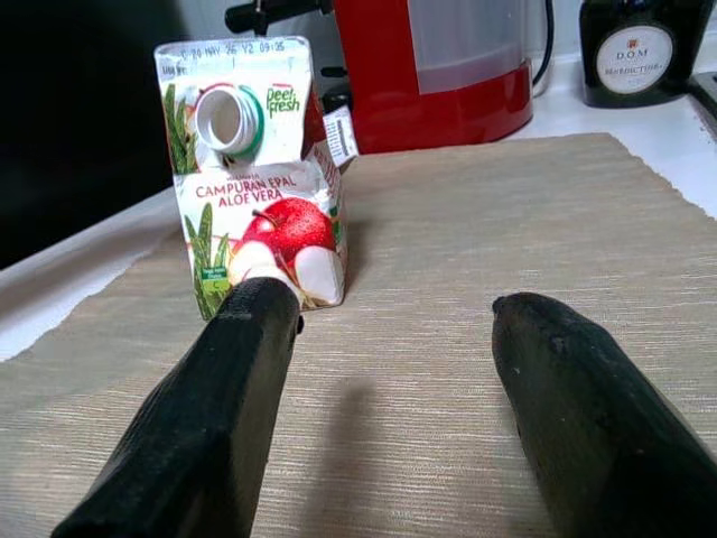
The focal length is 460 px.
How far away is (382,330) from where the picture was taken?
0.184 meters

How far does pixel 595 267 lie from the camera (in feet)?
0.632

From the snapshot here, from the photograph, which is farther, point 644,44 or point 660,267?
point 644,44

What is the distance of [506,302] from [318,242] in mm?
109

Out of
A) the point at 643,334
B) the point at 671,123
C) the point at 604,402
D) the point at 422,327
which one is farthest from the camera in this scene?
the point at 671,123

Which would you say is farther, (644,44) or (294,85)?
(644,44)

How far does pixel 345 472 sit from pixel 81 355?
0.160 meters

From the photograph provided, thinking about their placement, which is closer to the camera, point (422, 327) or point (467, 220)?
point (422, 327)

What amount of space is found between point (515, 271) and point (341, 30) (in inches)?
11.74

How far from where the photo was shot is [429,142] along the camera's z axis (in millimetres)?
406

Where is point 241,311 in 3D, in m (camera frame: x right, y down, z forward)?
(-0.021, 0.008, 0.082)

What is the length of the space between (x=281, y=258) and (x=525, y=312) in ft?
0.423

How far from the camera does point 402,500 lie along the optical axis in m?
0.115

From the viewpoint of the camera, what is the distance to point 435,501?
0.113m

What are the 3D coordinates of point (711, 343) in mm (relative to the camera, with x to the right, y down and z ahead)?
(111, 24, 141)

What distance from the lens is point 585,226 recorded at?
226 mm

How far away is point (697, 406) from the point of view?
4.79 inches

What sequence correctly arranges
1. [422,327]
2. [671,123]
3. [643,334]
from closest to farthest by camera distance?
[643,334] → [422,327] → [671,123]

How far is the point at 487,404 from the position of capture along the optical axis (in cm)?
13.7

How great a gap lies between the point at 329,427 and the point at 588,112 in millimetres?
419

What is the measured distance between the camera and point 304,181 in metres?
0.191

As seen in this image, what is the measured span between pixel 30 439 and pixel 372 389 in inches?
5.24

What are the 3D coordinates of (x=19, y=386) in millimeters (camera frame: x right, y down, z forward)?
(-154, 55, 208)
